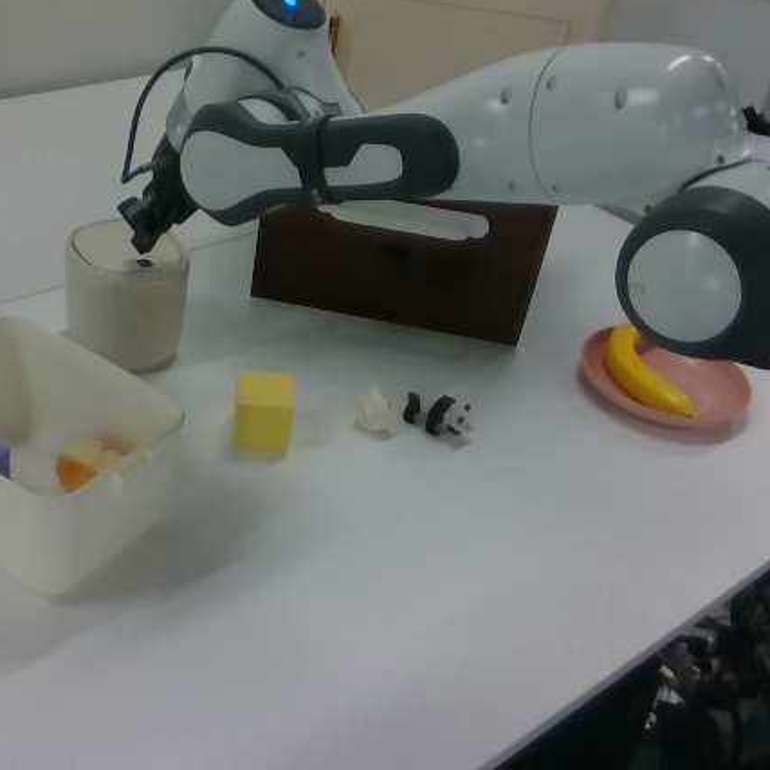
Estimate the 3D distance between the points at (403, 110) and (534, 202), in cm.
11.4
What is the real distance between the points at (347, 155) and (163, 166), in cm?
30.6
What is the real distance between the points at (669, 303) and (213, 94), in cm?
47.2
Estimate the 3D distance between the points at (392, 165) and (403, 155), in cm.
1.1
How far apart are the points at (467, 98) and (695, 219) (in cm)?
19.4
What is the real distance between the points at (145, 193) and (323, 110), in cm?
24.6
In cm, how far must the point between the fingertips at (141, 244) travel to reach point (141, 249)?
1.1
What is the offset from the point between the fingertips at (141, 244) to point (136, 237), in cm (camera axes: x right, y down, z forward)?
-0.4, -0.6, -2.2
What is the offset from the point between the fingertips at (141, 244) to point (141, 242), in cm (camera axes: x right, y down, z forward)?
0.2, 0.0, -2.4
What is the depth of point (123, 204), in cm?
110.0
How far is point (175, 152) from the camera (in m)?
1.06
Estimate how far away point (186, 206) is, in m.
1.14
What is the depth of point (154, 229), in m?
1.16
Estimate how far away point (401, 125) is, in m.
0.78
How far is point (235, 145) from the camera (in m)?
0.86
